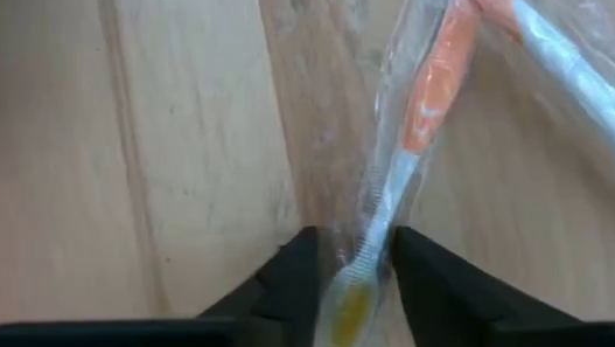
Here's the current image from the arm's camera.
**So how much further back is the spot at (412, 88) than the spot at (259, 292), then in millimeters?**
33 mm

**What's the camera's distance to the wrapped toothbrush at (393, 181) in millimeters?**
101 mm

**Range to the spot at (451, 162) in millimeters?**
101 mm

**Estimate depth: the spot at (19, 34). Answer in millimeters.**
105 mm

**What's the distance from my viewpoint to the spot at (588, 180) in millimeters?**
99 mm

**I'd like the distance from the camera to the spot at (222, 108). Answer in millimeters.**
103 mm

